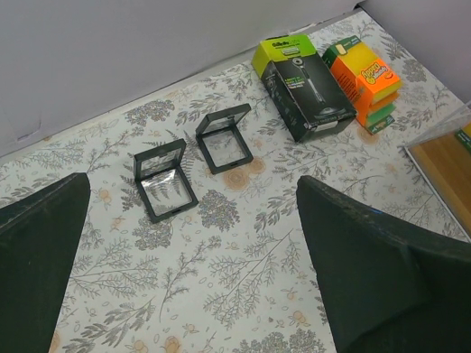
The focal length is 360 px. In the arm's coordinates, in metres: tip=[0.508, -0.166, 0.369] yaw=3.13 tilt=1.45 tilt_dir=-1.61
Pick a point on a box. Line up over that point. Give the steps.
Box: pixel (315, 109)
Where the gripper would land: (152, 296)
Gap right in the image ≈ 0.202 m
Gap up in the image ≈ 0.231 m
Image right, in the arm's axes = (cos(yaw), sin(yaw)) = (cos(3.13), sin(3.13)) = (-1.000, 0.012)
Image up, in the arm's axes = (-sin(yaw), cos(yaw)) = (-0.012, -1.000)
Move = gap right × image right + gap up × image up = 0.202 × (-1.000, 0.012) + 0.231 × (-0.012, -1.000) = (-0.205, -0.229) m
Goal = tip + move = (0.508, -0.166) + (-0.205, -0.229) = (0.303, -0.395) m
Length of the move = √((-0.205)² + (-0.229)²) = 0.307 m
Lined up already (within 0.02 m)? 0.307 ≥ 0.02, so no
